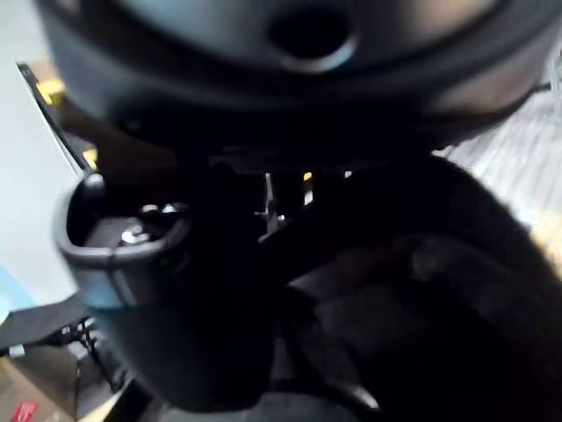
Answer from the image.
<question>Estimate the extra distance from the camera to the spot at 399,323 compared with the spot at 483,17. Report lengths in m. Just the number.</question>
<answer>0.026</answer>
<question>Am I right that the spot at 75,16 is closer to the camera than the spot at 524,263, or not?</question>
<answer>Yes</answer>
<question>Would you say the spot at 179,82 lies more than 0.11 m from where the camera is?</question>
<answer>No</answer>
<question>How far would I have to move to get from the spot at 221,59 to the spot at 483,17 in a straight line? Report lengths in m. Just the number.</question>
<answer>0.044</answer>
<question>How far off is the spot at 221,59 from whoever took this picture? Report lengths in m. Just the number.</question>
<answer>0.046</answer>
